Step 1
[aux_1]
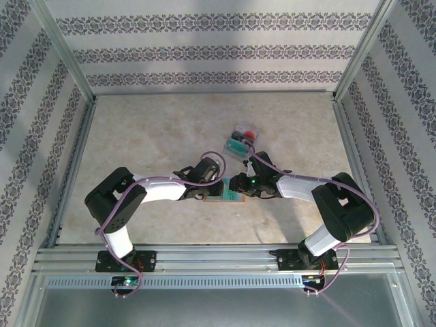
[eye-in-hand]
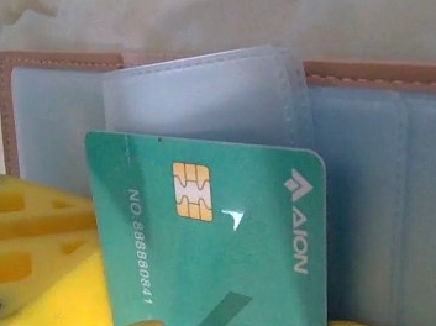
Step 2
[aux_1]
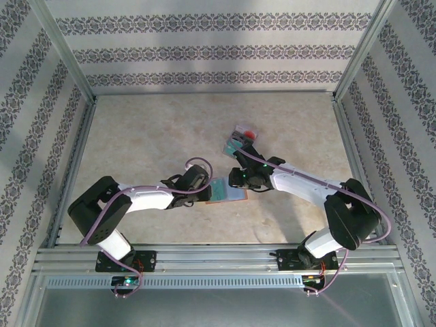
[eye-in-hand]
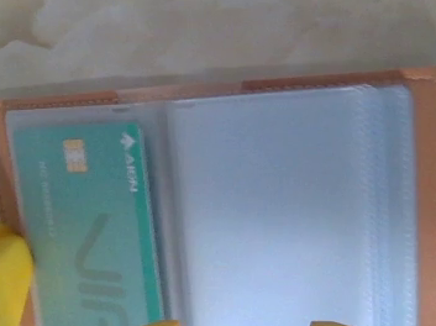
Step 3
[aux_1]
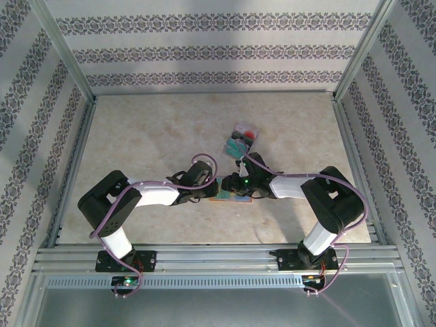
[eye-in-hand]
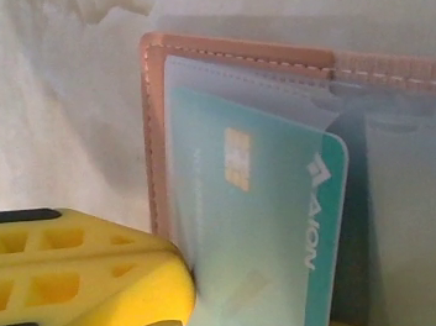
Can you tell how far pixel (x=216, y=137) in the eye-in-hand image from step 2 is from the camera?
Looks like 14.6 cm.
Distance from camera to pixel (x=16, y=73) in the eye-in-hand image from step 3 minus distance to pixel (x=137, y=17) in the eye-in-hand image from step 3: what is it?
Pixel (x=16, y=73) in the eye-in-hand image from step 3 sits 6.9 cm further back.
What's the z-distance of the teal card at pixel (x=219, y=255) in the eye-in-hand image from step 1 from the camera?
It's 9.2 cm away.
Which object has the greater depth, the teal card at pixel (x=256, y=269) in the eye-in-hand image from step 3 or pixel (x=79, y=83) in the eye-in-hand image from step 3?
Pixel (x=79, y=83) in the eye-in-hand image from step 3, by depth.
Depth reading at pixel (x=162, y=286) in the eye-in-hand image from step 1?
Around 10.3 cm.
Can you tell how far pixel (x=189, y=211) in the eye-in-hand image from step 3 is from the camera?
I'd estimate 10.8 cm.
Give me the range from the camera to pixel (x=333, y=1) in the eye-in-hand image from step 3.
That's 8.4 cm.
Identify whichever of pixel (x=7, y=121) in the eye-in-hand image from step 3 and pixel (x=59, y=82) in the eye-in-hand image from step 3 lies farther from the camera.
It would be pixel (x=7, y=121) in the eye-in-hand image from step 3.
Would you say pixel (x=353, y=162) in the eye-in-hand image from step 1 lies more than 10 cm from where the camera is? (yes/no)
no
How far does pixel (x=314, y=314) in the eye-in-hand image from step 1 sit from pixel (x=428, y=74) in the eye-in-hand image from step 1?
Just about 4.4 cm.
